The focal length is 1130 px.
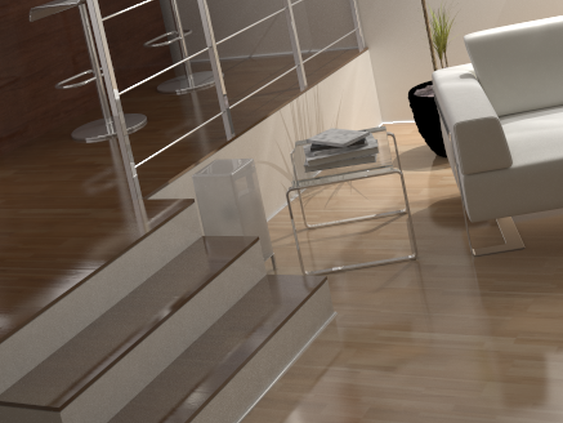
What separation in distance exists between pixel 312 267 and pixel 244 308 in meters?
0.69

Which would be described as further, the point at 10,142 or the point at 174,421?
the point at 10,142

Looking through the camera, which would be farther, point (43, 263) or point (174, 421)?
point (43, 263)

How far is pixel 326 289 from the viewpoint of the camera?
165 inches

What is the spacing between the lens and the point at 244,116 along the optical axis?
17.6 feet

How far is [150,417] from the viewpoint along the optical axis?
346 centimetres

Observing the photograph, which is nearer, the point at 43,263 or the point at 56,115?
the point at 43,263

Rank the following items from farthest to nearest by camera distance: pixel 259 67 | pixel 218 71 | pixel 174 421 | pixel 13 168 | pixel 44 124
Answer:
pixel 259 67, pixel 44 124, pixel 13 168, pixel 218 71, pixel 174 421

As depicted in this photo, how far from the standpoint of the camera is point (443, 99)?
4.51 meters

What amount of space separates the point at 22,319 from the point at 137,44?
3277 mm

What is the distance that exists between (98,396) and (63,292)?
0.40 metres

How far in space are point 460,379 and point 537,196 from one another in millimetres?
912

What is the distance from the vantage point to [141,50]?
259 inches

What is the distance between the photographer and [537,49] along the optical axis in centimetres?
470

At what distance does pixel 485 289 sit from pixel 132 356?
1346 millimetres

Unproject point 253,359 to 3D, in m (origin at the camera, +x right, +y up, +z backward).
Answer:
(-0.09, -0.46, -3.73)

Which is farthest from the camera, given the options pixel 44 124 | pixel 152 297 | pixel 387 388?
pixel 44 124

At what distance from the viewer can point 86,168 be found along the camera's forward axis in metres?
5.04

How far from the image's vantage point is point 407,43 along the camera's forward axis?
6.19 meters

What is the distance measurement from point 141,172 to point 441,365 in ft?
5.46

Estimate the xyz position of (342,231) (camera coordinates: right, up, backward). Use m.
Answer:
(0.26, -0.08, -5.00)

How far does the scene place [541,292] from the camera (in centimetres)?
408

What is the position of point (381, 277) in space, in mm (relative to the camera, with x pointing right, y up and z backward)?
(383, -245, -4457)
